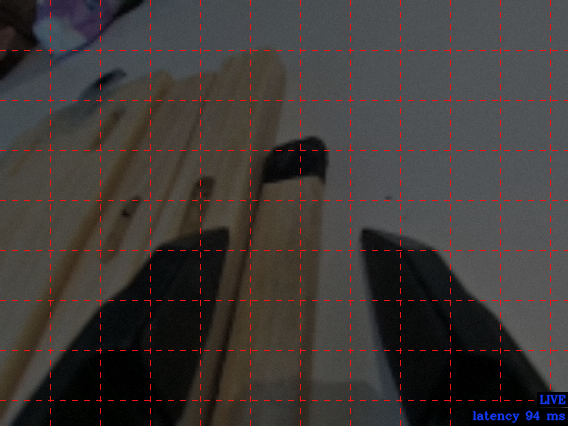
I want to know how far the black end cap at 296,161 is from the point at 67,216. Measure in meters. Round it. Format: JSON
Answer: {"answer_m": 0.11}
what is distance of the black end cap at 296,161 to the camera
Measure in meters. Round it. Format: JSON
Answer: {"answer_m": 0.12}
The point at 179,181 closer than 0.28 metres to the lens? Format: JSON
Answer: {"answer": true}
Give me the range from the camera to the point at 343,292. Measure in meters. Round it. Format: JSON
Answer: {"answer_m": 0.10}
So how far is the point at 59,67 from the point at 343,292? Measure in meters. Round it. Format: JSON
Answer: {"answer_m": 0.61}
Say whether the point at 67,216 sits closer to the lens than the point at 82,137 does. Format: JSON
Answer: {"answer": true}
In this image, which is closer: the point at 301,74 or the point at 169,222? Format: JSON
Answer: {"answer": "point at 169,222"}
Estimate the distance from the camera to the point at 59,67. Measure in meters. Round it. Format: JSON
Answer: {"answer_m": 0.45}
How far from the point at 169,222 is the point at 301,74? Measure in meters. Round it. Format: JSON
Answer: {"answer_m": 0.13}
